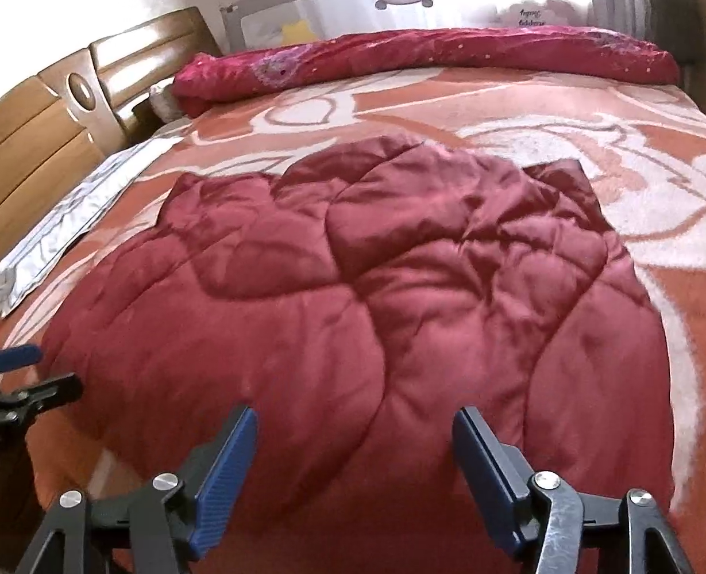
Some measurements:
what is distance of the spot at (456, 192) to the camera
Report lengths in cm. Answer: 21.9 centimetres, roughly.
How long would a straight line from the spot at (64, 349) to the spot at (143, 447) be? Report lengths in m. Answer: ~0.145 metres
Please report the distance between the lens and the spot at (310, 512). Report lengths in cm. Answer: Close to 11.9 centimetres.
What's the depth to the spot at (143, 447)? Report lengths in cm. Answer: About 15.4 centimetres.
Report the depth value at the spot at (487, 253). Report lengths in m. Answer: That's 0.182 metres.
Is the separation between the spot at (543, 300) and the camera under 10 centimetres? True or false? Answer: false
